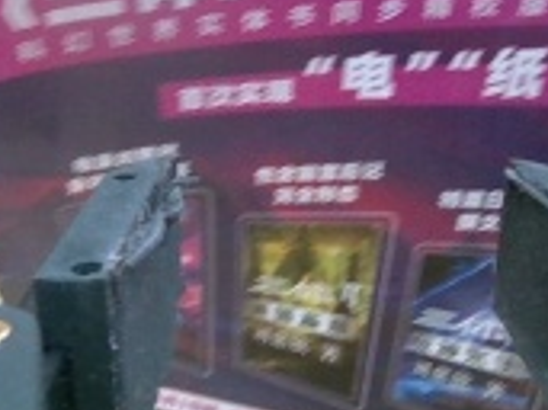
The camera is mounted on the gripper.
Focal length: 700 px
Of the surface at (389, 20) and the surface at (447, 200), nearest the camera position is the surface at (389, 20).
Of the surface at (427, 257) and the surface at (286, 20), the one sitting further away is the surface at (427, 257).
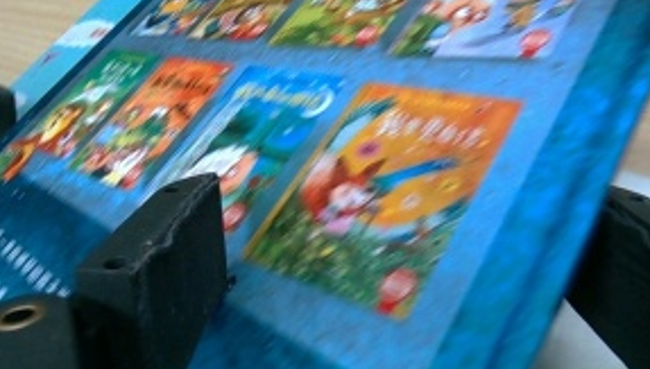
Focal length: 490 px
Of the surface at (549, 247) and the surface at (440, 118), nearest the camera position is the surface at (549, 247).
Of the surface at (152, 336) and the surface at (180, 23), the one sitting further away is the surface at (180, 23).
